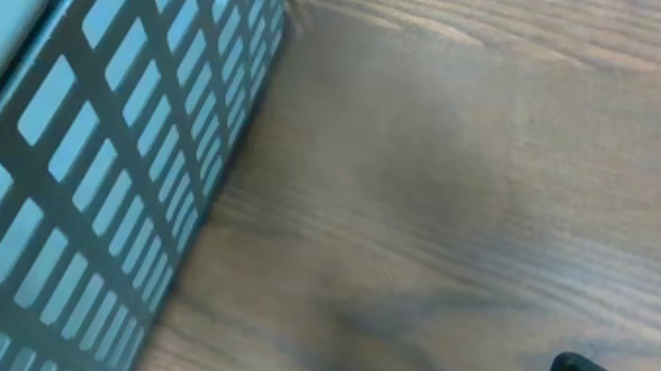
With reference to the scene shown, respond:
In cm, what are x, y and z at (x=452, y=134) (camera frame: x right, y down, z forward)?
(7.9, -3.4, 43.4)

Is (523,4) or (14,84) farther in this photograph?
(523,4)

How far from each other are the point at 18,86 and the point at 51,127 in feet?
0.139

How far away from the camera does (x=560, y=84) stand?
452 mm

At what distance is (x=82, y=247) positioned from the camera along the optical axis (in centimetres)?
21.8

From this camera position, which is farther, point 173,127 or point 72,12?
point 173,127

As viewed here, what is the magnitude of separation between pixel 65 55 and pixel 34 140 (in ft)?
0.095

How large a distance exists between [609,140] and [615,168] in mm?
20

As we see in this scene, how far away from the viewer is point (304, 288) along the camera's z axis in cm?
38.6

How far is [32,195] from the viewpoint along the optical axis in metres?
0.169

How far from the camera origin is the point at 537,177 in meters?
0.418

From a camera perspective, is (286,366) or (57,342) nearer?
(57,342)

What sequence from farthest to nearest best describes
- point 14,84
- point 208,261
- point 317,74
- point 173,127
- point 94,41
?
1. point 317,74
2. point 208,261
3. point 173,127
4. point 94,41
5. point 14,84

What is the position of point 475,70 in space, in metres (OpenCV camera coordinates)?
(0.101, -0.082, 0.459)

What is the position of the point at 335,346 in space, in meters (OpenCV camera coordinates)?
(0.001, 0.093, 0.370)

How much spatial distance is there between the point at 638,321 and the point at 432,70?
0.671ft

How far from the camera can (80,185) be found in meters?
0.200

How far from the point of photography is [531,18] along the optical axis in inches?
18.88

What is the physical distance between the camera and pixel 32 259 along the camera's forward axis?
0.182 meters

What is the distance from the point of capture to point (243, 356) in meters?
0.367

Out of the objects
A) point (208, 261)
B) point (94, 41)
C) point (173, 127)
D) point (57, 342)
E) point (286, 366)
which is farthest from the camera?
point (208, 261)

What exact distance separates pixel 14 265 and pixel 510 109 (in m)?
0.351

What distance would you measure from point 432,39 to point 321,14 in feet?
0.284
